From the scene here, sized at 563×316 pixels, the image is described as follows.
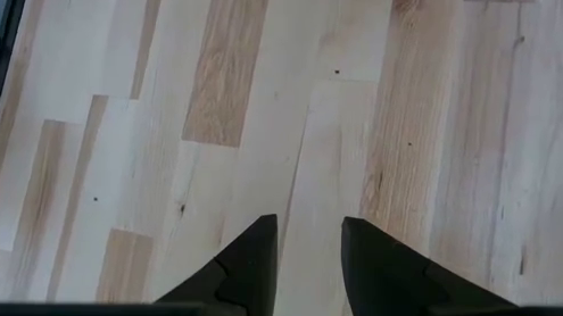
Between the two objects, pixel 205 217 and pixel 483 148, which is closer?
pixel 483 148

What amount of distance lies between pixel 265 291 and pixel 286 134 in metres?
0.181

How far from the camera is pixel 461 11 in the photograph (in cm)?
23.7

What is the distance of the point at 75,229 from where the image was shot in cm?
28.1

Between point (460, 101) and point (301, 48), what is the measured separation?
0.357 feet

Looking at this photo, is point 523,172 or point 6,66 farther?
point 6,66

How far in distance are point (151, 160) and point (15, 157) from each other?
0.132 m

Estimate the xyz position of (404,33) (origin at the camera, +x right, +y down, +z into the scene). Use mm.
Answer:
(80, -81, 243)

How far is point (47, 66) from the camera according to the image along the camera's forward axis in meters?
0.312

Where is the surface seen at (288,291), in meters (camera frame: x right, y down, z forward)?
(0.004, 0.086, 0.236)

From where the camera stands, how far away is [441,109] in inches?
9.07

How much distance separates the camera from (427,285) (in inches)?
2.53

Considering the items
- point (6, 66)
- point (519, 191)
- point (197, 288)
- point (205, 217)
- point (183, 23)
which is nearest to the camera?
point (197, 288)

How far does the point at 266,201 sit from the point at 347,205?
0.053 m

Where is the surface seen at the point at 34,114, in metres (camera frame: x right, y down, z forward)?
(-0.209, -0.037, 0.308)

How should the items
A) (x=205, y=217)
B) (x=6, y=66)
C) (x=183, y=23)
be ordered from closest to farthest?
(x=205, y=217), (x=183, y=23), (x=6, y=66)

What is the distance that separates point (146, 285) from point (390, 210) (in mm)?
177

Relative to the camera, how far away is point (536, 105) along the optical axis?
0.218 meters

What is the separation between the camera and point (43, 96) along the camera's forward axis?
0.308 meters

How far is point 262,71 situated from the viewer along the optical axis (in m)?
0.264

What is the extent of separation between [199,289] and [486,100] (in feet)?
0.725

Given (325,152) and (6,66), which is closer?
(325,152)

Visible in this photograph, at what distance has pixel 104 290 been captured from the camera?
267 mm
